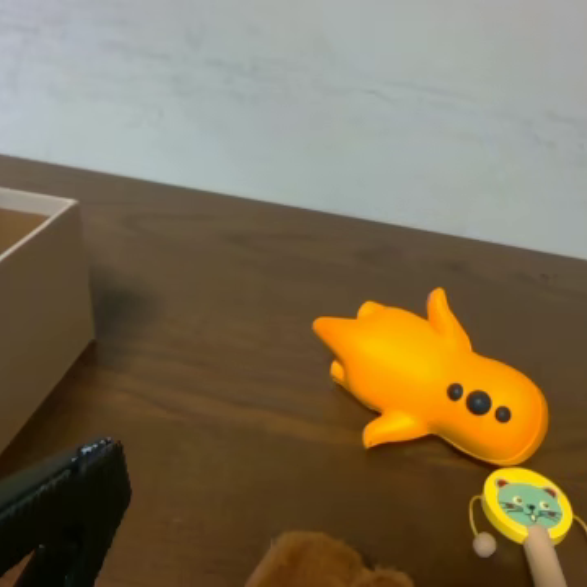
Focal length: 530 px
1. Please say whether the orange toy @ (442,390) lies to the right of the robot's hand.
yes
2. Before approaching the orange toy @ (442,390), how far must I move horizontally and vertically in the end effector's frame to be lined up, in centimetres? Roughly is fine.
right by 4 cm, down by 11 cm
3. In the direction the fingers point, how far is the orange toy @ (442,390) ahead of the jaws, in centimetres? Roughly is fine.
18 cm
